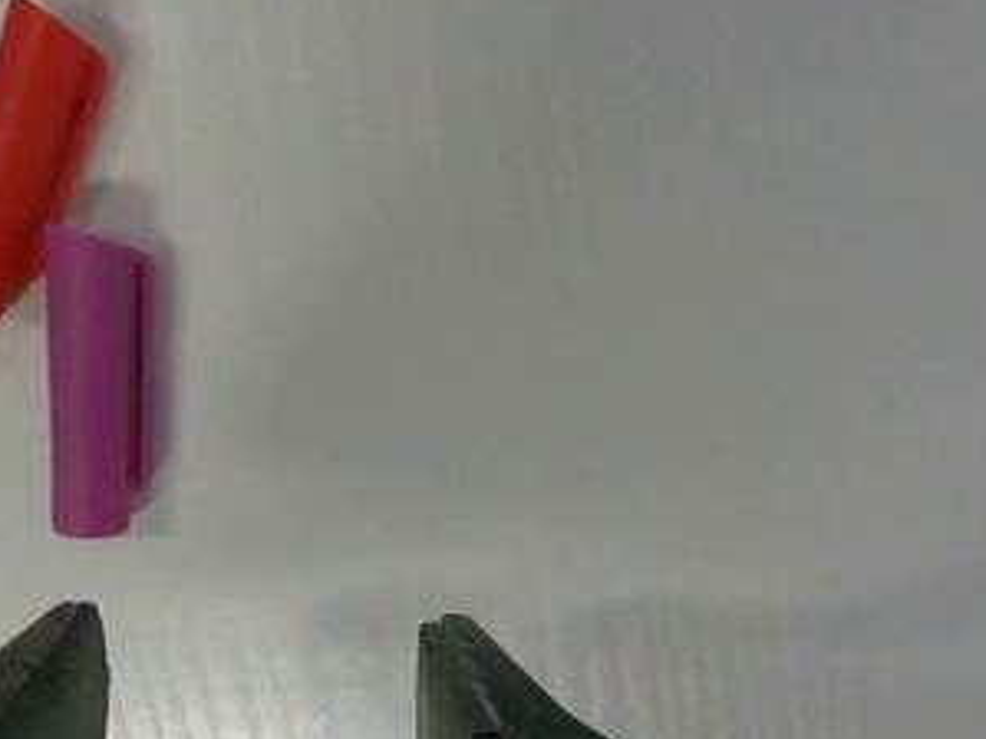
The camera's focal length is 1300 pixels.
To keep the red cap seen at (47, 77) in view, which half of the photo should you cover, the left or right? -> right
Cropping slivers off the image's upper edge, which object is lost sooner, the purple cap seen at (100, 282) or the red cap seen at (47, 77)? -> the red cap
